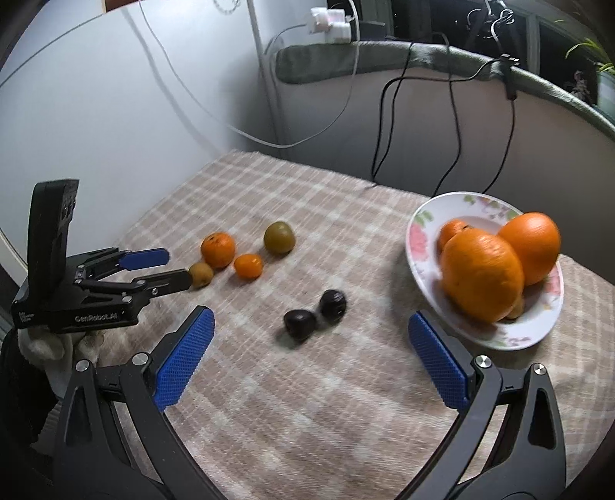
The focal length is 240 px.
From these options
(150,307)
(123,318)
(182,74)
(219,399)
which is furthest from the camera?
(182,74)

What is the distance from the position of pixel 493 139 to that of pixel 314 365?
0.40 meters

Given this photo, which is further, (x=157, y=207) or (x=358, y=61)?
(x=157, y=207)

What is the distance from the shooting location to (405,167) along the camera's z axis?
40.3 cm

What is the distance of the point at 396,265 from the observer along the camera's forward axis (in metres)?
0.21

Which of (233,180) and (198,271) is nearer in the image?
(198,271)

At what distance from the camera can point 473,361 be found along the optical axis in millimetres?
62

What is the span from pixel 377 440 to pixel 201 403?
134mm

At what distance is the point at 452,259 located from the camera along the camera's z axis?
0.14 meters

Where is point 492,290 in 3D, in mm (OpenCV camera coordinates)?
(113, 29, 112)

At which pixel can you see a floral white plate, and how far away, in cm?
(420, 246), 19.2 cm

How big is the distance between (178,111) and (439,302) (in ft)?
1.55

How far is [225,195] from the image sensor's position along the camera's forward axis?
0.34 metres

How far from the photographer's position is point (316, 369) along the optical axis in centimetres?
15.9

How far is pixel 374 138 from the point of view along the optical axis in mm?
404

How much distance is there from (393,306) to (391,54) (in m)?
0.36

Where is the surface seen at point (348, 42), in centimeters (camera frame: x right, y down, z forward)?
(6.6, -33.7, 28.7)

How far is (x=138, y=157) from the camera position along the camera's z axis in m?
0.31
